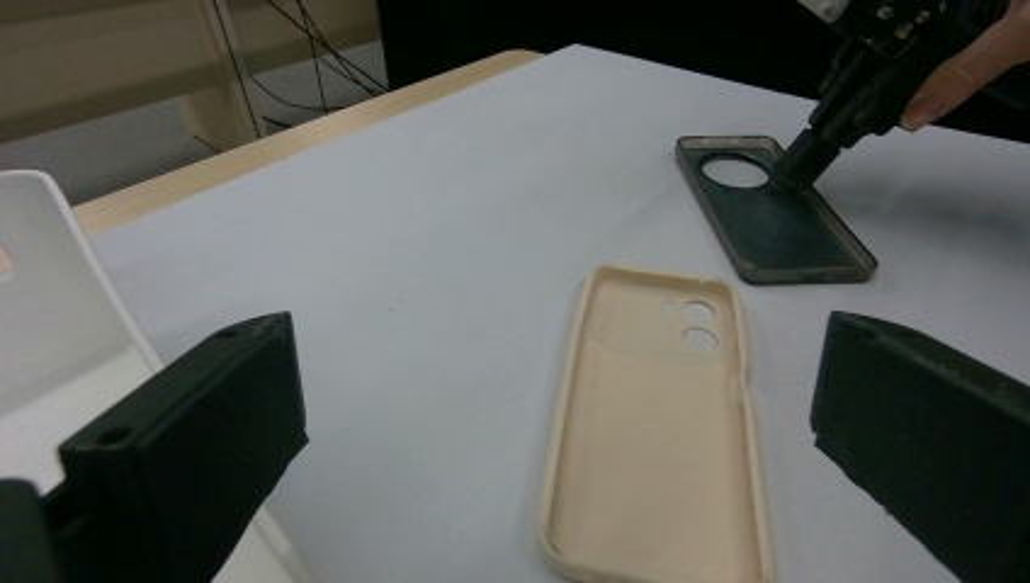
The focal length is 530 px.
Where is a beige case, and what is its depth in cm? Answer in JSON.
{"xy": [661, 423], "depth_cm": 23.7}
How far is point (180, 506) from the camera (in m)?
0.060
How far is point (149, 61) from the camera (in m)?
1.328
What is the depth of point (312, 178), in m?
0.404
